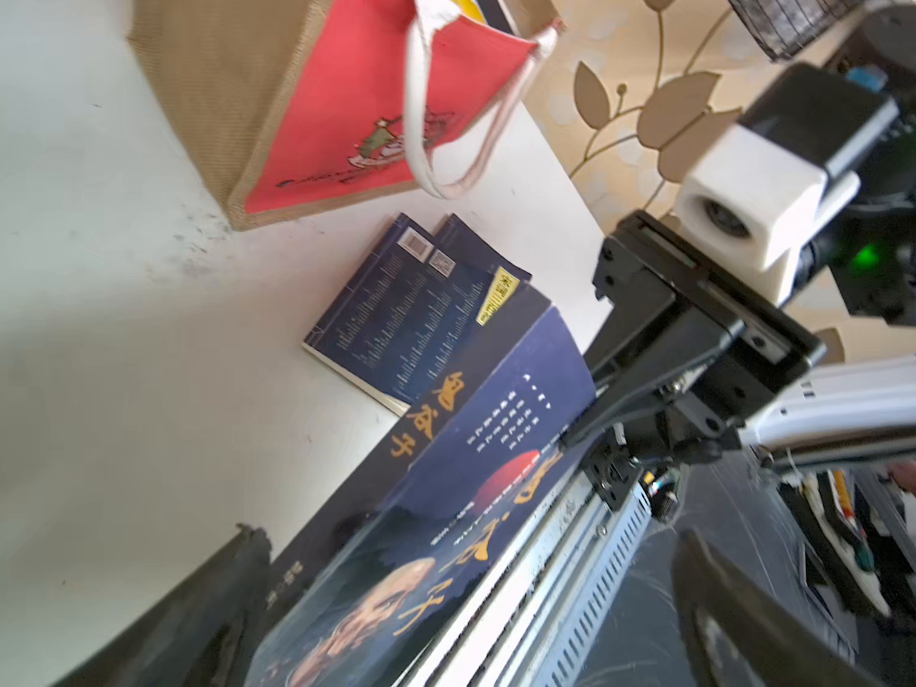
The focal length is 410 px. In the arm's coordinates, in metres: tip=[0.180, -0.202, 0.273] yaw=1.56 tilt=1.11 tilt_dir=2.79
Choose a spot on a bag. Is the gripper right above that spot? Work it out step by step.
Bag: pixel (288, 53)
Spot straight below the gripper: (388, 558)
Offset right in the image ~ -0.076 m
Offset up in the image ~ 0.255 m
Image right, in the arm's axes = (cos(yaw), sin(yaw)) = (cos(1.56), sin(1.56)) = (0.011, 1.000)
Image up, in the arm's axes = (-sin(yaw), cos(yaw)) = (-1.000, 0.011)
Move = offset right * image right + offset up * image up = -0.076 * (0.011, 1.000) + 0.255 * (-1.000, 0.011) = (-0.256, -0.073) m
Goal = tip + move = (0.180, -0.202) + (-0.256, -0.073) = (-0.076, -0.275) m
Distance to move = sqrt((-0.256)**2 + (-0.073)**2) = 0.266 m
Lined up (within 0.02 m)? 0.266 >= 0.02, so no
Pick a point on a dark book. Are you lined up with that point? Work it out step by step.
Dark book: pixel (394, 326)
Spot straight below the gripper: (388, 558)
Offset right in the image ~ 0.068 m
Offset up in the image ~ 0.190 m
Image right, in the arm's axes = (cos(yaw), sin(yaw)) = (cos(1.56), sin(1.56)) = (0.011, 1.000)
Image up, in the arm's axes = (-sin(yaw), cos(yaw)) = (-1.000, 0.011)
Move = offset right * image right + offset up * image up = 0.068 * (0.011, 1.000) + 0.190 * (-1.000, 0.011) = (-0.189, 0.070) m
Goal = tip + move = (0.180, -0.202) + (-0.189, 0.070) = (-0.009, -0.132) m
Distance to move = sqrt((-0.189)**2 + 0.070**2) = 0.202 m
Lined up (within 0.02 m)? 0.202 >= 0.02, so no
